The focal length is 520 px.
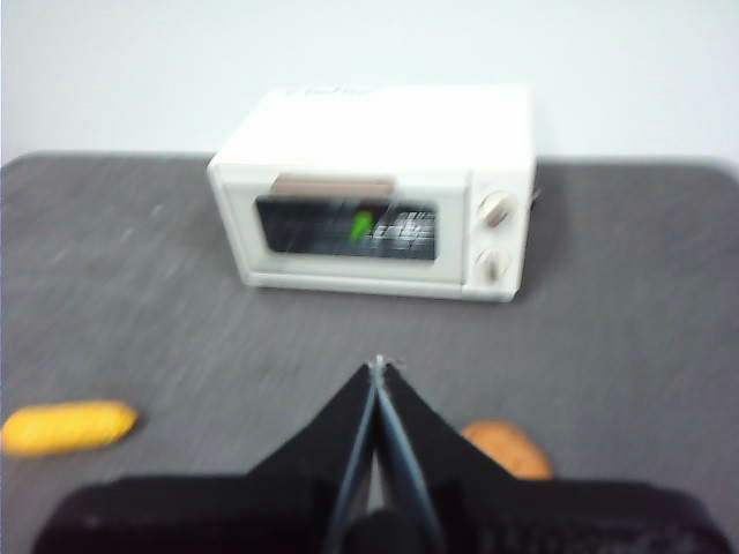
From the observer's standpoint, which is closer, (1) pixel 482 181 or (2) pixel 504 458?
(2) pixel 504 458

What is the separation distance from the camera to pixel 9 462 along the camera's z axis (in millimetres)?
547

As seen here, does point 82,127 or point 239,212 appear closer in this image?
point 239,212

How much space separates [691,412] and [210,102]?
34.41 inches

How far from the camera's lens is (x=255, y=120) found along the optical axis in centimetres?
67.1

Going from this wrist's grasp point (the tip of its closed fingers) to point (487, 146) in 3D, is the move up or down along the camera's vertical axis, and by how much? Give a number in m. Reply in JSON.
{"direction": "up", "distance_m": 0.168}

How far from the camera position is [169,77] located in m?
0.927

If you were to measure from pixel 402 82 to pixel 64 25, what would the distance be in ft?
1.938

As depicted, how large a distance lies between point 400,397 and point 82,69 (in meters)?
1.072

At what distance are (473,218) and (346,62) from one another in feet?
1.409

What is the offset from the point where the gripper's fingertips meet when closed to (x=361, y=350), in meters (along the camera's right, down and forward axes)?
(-0.020, 0.065, 0.497)

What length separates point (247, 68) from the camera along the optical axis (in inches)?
35.05

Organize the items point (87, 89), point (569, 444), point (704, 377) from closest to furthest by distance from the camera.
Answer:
1. point (569, 444)
2. point (704, 377)
3. point (87, 89)

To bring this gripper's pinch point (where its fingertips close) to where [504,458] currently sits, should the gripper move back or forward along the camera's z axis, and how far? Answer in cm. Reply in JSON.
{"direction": "forward", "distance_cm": 32.5}

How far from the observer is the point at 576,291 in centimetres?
68.1

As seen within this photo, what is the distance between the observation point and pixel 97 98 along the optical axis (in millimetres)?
981

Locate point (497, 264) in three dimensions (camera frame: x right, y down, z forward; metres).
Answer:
(0.139, -0.012, 0.611)

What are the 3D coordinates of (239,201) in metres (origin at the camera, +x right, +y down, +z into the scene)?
(-0.167, -0.089, 0.624)

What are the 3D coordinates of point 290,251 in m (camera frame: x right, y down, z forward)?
(-0.113, -0.031, 0.666)

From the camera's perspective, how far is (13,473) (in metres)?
0.538

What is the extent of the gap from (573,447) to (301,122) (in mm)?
485

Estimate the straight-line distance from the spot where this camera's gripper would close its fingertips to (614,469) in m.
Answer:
0.455

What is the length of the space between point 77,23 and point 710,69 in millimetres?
1018

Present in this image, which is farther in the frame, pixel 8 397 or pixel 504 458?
pixel 8 397

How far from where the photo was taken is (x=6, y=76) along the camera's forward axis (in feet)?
3.210

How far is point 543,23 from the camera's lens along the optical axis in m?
0.767

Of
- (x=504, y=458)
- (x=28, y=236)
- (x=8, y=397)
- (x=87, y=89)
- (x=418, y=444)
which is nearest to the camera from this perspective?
(x=418, y=444)
